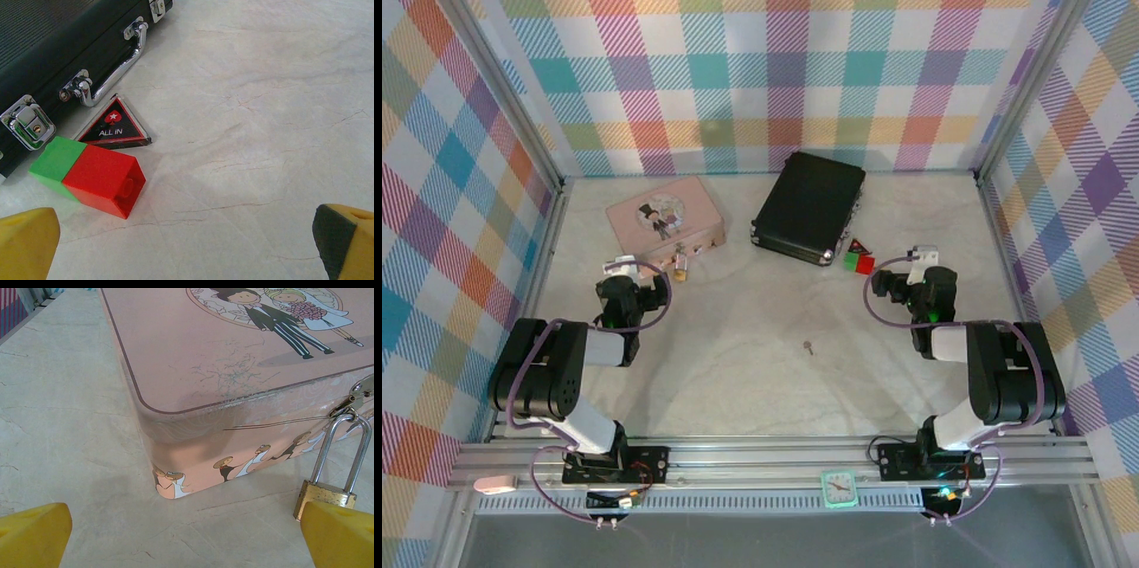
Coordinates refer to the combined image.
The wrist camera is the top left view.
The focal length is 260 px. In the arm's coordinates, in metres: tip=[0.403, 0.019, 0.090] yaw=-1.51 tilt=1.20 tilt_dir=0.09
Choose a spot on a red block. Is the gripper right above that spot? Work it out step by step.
Red block: at (103, 180)
Spot straight below the gripper: (198, 272)
Gap right in the image ≈ -0.055 m
Gap up in the image ≈ 0.045 m
Image right, in the arm's axes = (cos(yaw), sin(yaw)) = (cos(-1.51), sin(-1.51)) = (0.061, -0.998)
Image up, in the arm's axes = (-sin(yaw), cos(yaw)) = (0.998, 0.061)
Move = gap right × image right + gap up × image up = -0.055 × (0.061, -0.998) + 0.045 × (0.998, 0.061) = (0.042, 0.058) m
Goal = tip + move = (0.403, 0.019) + (0.042, 0.058) = (0.445, 0.077) m
Distance to move = √(0.042² + 0.058²) = 0.072 m
Lined up (within 0.02 m)? 0.072 ≥ 0.02, so no
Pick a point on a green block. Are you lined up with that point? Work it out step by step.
Green block: at (57, 158)
Spot straight below the gripper: (198, 272)
Gap right in the image ≈ -0.091 m
Gap up in the image ≈ 0.064 m
Image right, in the arm's axes = (cos(yaw), sin(yaw)) = (cos(-1.51), sin(-1.51)) = (0.061, -0.998)
Image up, in the arm's axes = (-sin(yaw), cos(yaw)) = (0.998, 0.061)
Move = gap right × image right + gap up × image up = -0.091 × (0.061, -0.998) + 0.064 × (0.998, 0.061) = (0.058, 0.095) m
Goal = tip + move = (0.403, 0.019) + (0.058, 0.095) = (0.461, 0.114) m
Distance to move = √(0.058² + 0.095²) = 0.111 m
Lined up (within 0.02 m)? 0.111 ≥ 0.02, so no
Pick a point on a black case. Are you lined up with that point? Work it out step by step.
Black case: at (40, 30)
Spot straight below the gripper: (198, 272)
Gap right in the image ≈ -0.121 m
Gap up in the image ≈ 0.168 m
Image right, in the arm's axes = (cos(yaw), sin(yaw)) = (cos(-1.51), sin(-1.51)) = (0.061, -0.998)
Image up, in the arm's axes = (-sin(yaw), cos(yaw)) = (0.998, 0.061)
Move = gap right × image right + gap up × image up = -0.121 × (0.061, -0.998) + 0.168 × (0.998, 0.061) = (0.160, 0.131) m
Goal = tip + move = (0.403, 0.019) + (0.160, 0.131) = (0.563, 0.150) m
Distance to move = √(0.160² + 0.131²) = 0.207 m
Lined up (within 0.02 m)? 0.207 ≥ 0.02, so no
